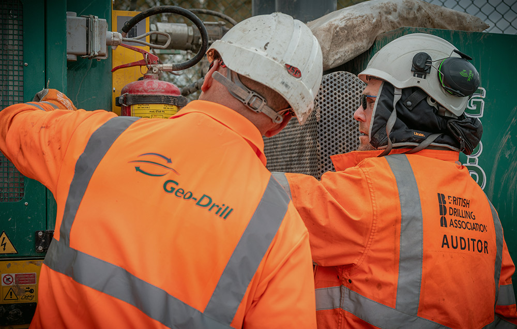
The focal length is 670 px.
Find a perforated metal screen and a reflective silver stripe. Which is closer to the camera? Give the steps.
Perforated metal screen: at (319, 130), depth: about 195.1 cm
Reflective silver stripe: at (408, 235), depth: about 152.3 cm
Comparison: 152.3 < 195.1
Closer: reflective silver stripe
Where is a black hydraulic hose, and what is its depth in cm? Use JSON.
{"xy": [181, 13], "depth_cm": 184.0}
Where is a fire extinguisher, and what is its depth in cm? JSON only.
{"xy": [150, 85], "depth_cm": 181.9}
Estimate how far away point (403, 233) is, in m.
1.522
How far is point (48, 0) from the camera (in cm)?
156.9
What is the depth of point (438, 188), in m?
1.567
